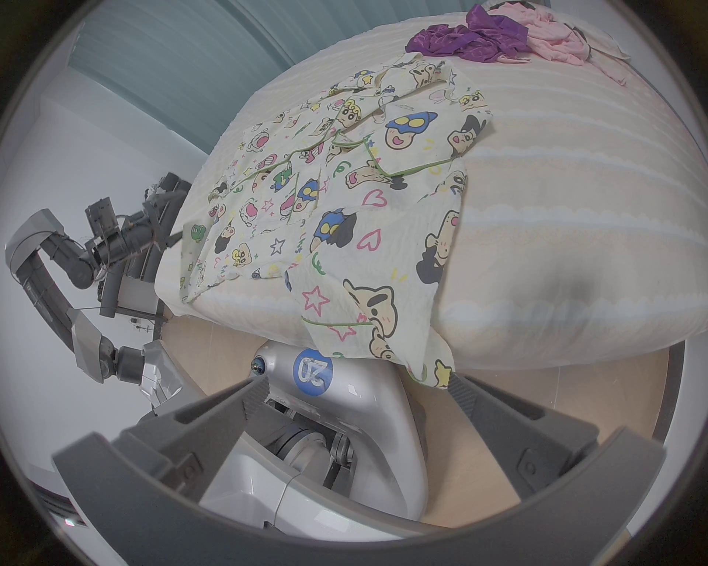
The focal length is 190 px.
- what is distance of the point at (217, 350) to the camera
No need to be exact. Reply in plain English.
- The point at (217, 350) is at a depth of 95 centimetres.
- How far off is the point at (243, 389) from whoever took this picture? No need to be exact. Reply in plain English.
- Relative to the camera, the point at (243, 389) sits at a depth of 7 centimetres.
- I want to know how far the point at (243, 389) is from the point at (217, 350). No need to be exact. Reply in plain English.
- The Euclidean distance from the point at (243, 389) to the point at (217, 350) measures 121 centimetres.
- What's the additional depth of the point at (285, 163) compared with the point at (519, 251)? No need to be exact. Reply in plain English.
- The depth of the point at (285, 163) minus the depth of the point at (519, 251) comes out to 16 centimetres.
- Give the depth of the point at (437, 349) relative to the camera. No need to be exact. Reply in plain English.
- Measured from the camera, the point at (437, 349) is 12 centimetres away.
